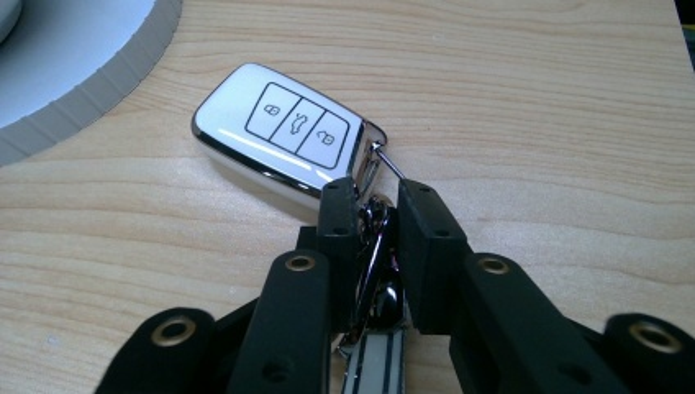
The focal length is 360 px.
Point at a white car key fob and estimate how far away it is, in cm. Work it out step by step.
Pixel: (271, 127)
Endpoints: (264, 185), (314, 90)
Size in pixels = √((314 - 264)² + (185 - 90)²) = 107 px
Real size ≈ 3.7 cm
Depth = focal length × real size / size in pixels = 360 × 3.7 / 107 = 12.4 cm
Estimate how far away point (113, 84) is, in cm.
14.0
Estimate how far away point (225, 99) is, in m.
0.123
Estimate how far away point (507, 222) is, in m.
0.119
